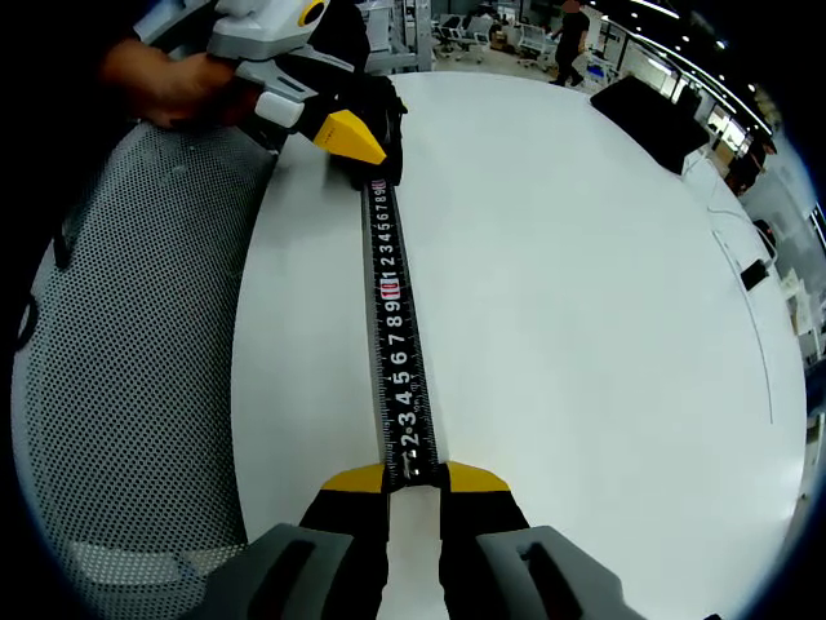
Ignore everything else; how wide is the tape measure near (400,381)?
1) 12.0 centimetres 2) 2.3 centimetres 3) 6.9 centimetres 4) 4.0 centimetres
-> 2) 2.3 centimetres
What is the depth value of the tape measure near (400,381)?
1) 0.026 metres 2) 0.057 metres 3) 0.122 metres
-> 3) 0.122 metres
